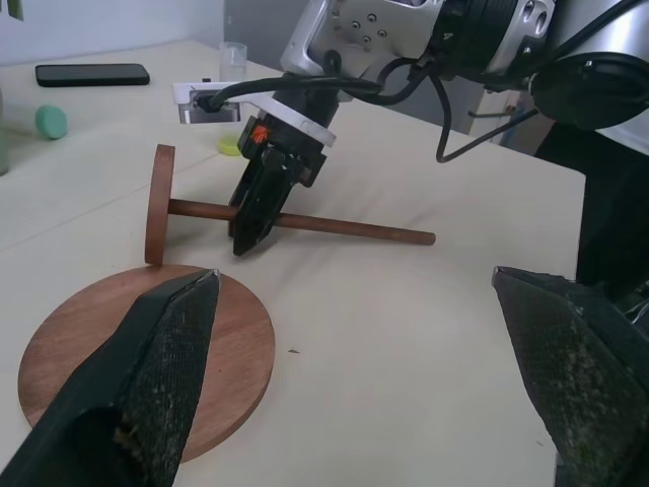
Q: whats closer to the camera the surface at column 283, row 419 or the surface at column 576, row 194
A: The surface at column 283, row 419
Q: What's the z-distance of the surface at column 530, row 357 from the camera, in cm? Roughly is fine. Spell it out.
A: Nine centimetres
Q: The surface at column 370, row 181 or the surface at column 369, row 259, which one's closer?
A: The surface at column 369, row 259
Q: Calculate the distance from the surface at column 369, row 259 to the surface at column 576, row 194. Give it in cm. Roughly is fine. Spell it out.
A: Thirty-three centimetres
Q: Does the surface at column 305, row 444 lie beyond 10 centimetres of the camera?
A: Yes
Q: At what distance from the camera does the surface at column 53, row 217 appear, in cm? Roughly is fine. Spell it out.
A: Thirty-three centimetres
